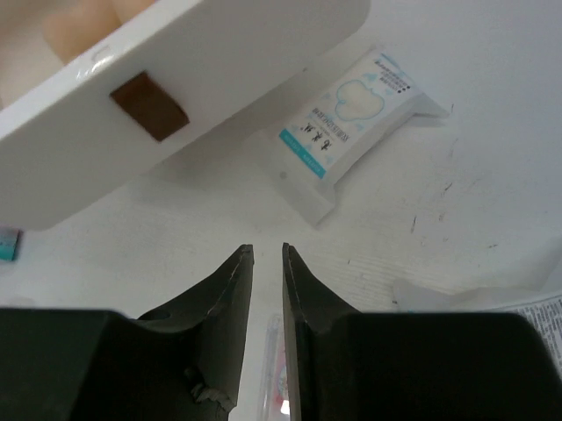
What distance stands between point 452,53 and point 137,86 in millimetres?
308

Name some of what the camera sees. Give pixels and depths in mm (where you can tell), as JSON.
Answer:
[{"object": "pink-print sachet", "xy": [281, 378]}, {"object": "blue-print sachet", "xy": [356, 123], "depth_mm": 295}]

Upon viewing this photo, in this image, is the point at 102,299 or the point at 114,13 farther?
the point at 102,299

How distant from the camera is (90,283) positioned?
381mm

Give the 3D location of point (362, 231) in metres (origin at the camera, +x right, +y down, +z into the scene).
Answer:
(0.074, 0.015, 0.313)

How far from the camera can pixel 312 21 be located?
0.179 metres

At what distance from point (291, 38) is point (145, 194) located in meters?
0.273

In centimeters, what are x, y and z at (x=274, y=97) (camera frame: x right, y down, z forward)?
(-0.7, -12.9, 37.5)

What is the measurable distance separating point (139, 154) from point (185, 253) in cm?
17.4

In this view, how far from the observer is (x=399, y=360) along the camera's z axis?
0.031 metres

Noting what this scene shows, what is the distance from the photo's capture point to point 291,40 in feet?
0.600

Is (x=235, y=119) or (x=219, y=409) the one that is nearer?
(x=219, y=409)

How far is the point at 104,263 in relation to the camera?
382mm

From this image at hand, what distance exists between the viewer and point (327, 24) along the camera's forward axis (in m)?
0.187

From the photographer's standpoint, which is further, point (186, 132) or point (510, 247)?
point (510, 247)

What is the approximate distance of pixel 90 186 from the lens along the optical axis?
0.209m

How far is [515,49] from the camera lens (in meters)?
0.316

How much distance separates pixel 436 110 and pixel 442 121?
13 mm
